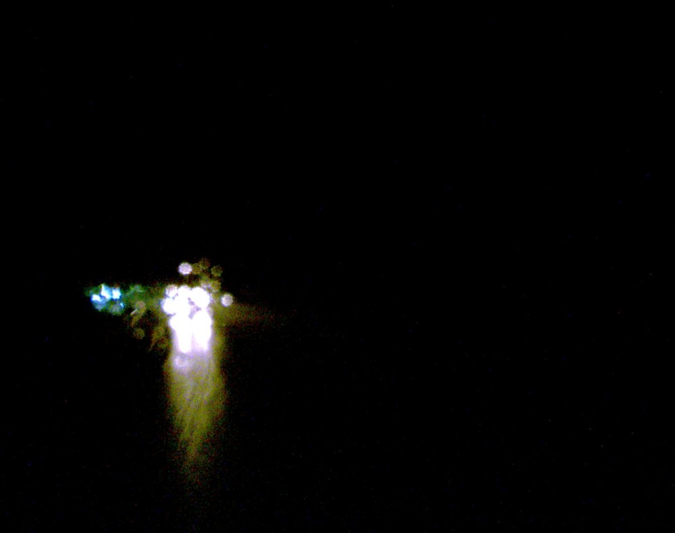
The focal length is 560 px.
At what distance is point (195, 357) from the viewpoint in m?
12.6

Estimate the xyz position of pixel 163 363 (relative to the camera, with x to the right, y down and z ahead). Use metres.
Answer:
(-3.73, 2.09, 11.65)

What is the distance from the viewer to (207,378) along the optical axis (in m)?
9.73

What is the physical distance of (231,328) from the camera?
799 inches

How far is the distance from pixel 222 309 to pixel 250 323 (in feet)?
35.6

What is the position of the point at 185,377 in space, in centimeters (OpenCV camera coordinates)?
(-278, 202, 997)

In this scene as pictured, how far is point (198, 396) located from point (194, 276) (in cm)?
4940

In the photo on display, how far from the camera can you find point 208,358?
12.2 m

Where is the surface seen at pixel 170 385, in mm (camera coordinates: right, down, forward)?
(-2769, 1977, 9003)

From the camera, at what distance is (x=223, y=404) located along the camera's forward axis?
7.66 meters

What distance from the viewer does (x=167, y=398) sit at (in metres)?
8.09

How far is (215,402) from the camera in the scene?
7632 mm

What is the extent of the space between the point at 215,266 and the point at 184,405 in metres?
44.4

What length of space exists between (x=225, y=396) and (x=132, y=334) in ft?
29.7

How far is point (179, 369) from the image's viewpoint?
10.9m

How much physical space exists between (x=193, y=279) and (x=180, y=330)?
36.1 meters

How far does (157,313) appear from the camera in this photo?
31.4 m

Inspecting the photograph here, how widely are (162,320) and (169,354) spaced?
1300cm
